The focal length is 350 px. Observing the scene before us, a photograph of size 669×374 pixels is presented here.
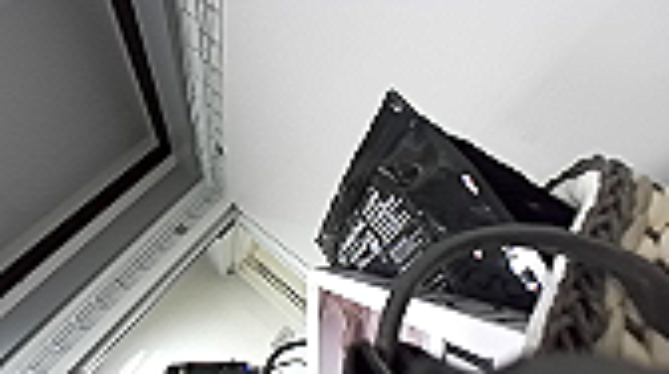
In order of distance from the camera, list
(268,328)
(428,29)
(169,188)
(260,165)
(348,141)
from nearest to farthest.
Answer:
(428,29) → (348,141) → (260,165) → (169,188) → (268,328)

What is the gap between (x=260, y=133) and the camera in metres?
0.99

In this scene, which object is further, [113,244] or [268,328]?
[268,328]

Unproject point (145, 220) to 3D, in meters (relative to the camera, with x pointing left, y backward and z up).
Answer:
(0.737, -1.423, -0.126)

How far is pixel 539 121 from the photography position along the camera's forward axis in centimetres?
48.9

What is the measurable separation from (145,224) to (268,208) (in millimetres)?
520

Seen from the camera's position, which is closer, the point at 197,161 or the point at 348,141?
the point at 348,141

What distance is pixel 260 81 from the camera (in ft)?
2.72

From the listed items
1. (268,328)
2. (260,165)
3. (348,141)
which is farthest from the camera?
(268,328)

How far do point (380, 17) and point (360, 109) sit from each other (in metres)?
0.19

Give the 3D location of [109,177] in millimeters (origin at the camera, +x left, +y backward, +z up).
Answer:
(925, -1487, 57)

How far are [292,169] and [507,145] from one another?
2.010 feet

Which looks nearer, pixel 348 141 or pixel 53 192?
pixel 348 141

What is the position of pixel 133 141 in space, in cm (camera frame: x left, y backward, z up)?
(83.2, -150.5, 21.3)

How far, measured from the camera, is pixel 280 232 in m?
1.47

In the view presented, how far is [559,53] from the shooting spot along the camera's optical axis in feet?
1.37

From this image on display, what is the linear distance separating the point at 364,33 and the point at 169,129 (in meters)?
1.00

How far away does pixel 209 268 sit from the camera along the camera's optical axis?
268.0 cm

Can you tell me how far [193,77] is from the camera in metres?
0.95

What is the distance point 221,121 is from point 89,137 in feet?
1.89

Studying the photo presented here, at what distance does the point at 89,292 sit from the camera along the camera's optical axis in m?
1.27

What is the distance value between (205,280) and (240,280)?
0.27 metres

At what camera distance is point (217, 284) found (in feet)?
8.68
